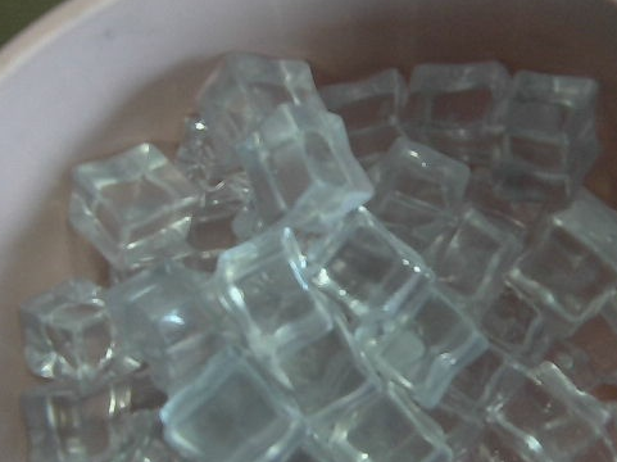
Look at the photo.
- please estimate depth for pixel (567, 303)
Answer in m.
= 0.145
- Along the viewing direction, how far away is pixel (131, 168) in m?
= 0.152
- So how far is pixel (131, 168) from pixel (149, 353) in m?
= 0.047
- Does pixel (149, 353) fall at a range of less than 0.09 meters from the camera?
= No.
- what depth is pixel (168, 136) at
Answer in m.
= 0.157
